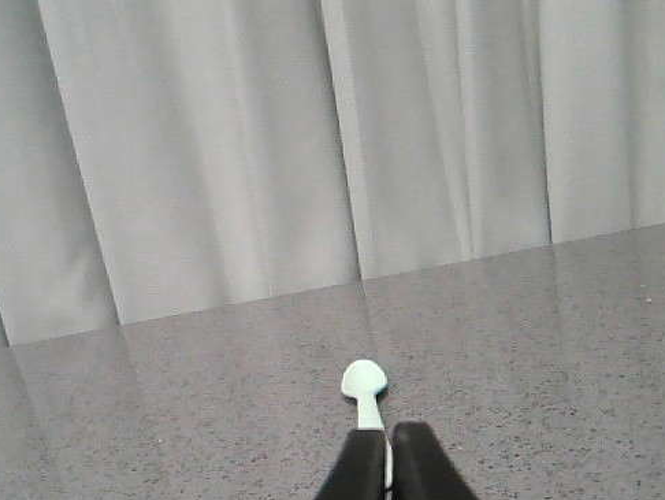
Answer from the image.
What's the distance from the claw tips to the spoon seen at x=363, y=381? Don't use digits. fourteen inches
